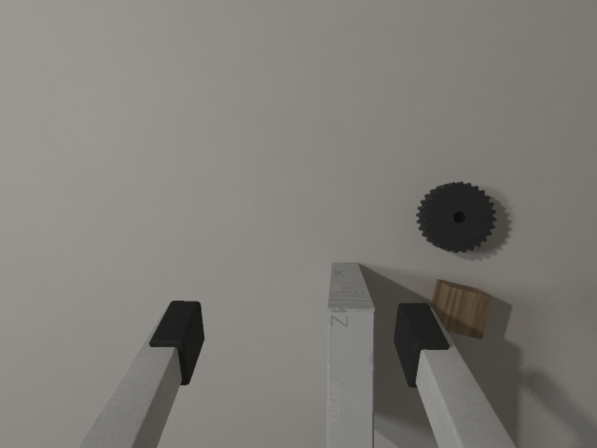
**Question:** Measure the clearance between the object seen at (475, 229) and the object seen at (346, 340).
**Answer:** 5.1cm

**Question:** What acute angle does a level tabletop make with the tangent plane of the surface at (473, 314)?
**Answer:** 0 deg

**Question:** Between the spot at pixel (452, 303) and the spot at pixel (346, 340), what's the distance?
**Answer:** 13.2cm

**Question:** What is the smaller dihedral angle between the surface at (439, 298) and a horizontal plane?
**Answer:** 90 deg

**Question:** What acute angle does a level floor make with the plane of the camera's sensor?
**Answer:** 6 deg

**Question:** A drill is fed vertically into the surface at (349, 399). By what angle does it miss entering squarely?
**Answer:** 0 deg

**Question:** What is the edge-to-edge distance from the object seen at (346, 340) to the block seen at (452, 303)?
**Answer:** 5.2cm

